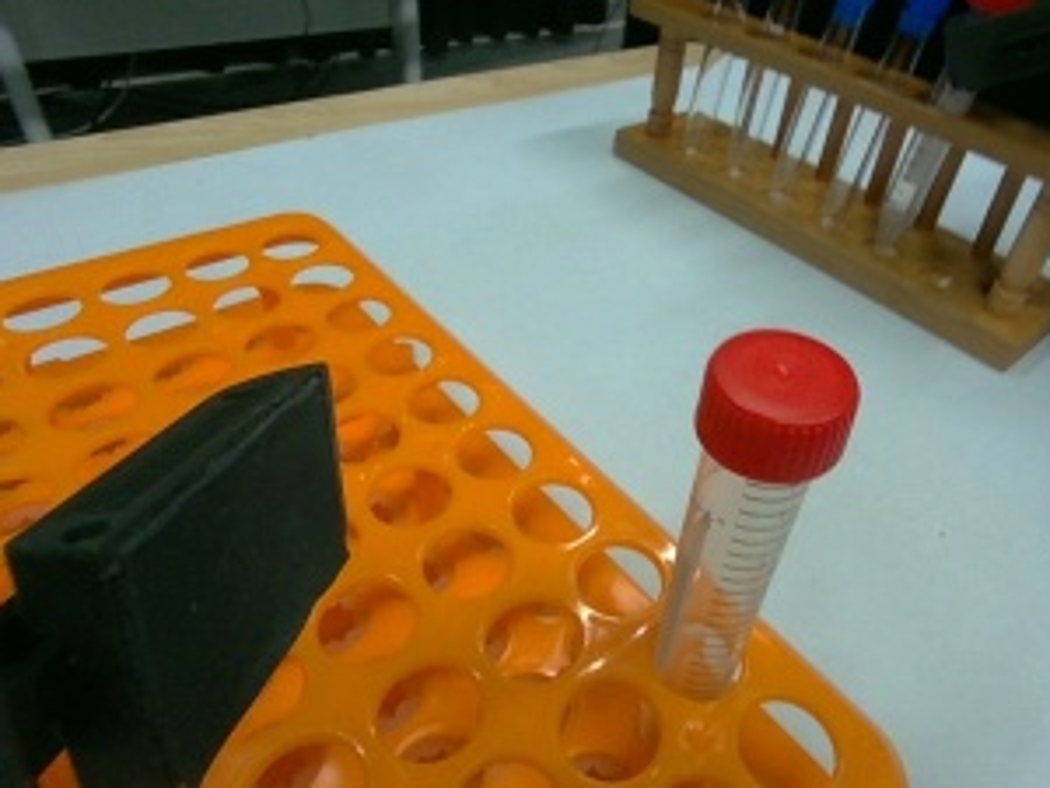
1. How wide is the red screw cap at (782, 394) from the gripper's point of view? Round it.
Something like 0.02 m.
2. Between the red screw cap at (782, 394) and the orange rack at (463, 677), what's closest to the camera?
That would be the red screw cap.
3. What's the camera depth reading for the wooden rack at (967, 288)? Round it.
Somewhere near 0.33 m.
